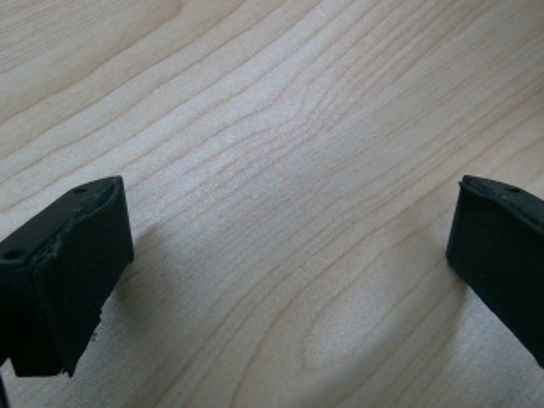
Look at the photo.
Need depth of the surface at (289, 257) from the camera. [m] I'd estimate 0.099 m.
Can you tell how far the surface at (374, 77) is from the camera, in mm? I'd estimate 124 mm.
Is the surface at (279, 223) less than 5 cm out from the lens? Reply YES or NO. NO
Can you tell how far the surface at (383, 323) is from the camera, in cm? It's roughly 9.3 cm from the lens.
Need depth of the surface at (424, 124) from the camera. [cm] I'd say 11.7 cm.
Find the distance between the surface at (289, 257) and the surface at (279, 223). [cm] About 1.0 cm apart.
